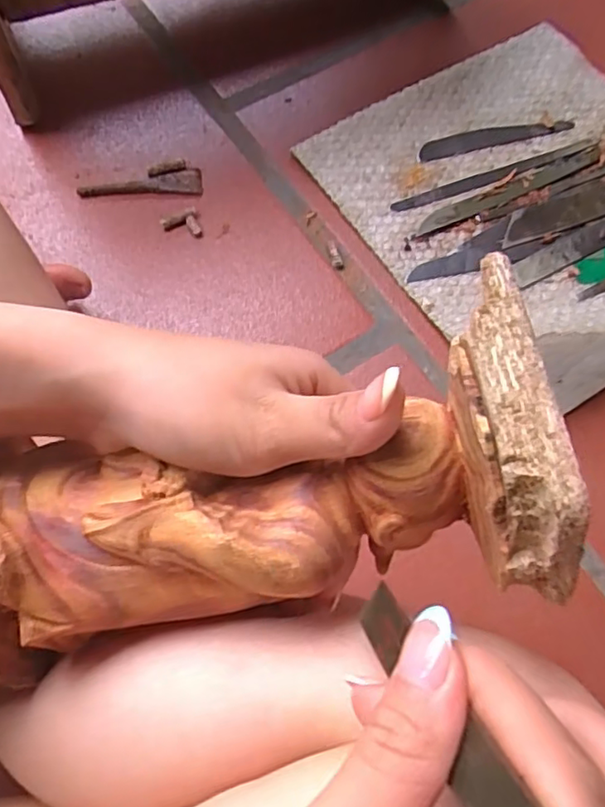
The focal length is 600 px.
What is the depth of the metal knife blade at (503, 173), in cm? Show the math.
Opposite edges: (390, 209), (592, 144)
Physical size ≈ 17.8 cm
Size in the image = √((592 − 390)² + (209 − 144)²) = 212 px
Depth = focal length × physical size / size in the image = 600 × 17.8 / 212 = 50.4 cm
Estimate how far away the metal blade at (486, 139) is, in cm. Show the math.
Opposite edges: (418, 156), (573, 121)
Physical size ≈ 13.7 cm
Size in the image = √((573 − 418)² + (156 − 121)²) = 159 px
Depth = focal length × physical size / size in the image = 600 × 13.7 / 159 = 51.7 cm
